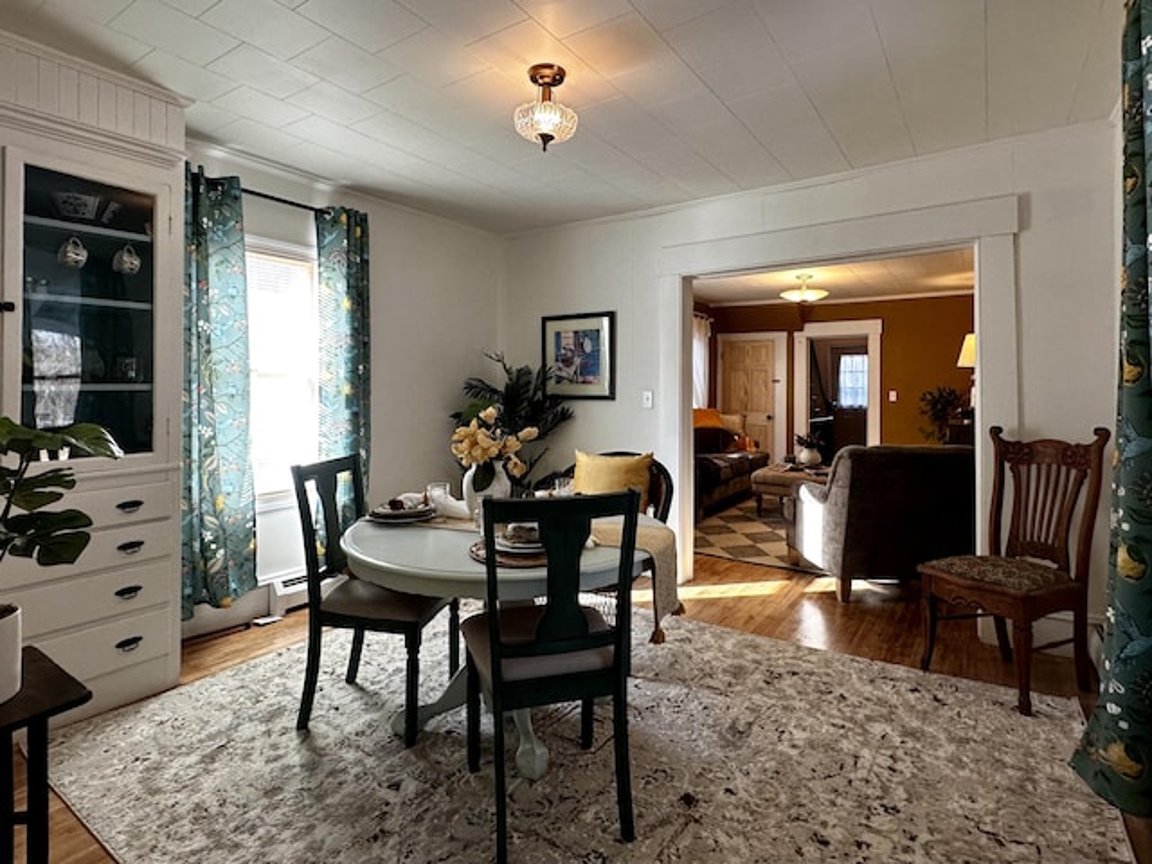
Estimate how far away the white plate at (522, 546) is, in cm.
197.0
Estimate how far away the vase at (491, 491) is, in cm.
240.2
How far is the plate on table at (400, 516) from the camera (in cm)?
253.9
